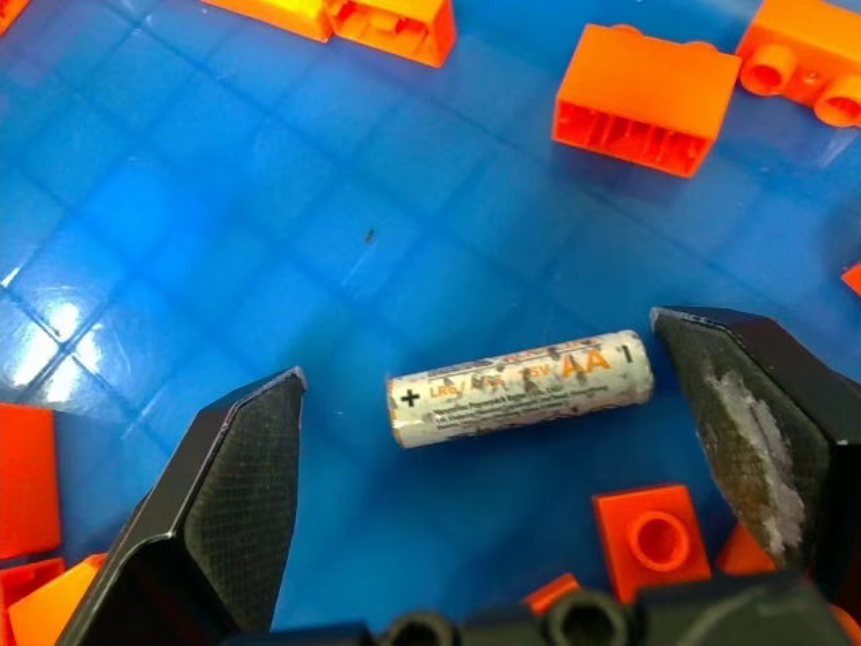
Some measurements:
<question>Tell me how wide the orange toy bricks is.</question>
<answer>Best guess: 0.03 meters.</answer>
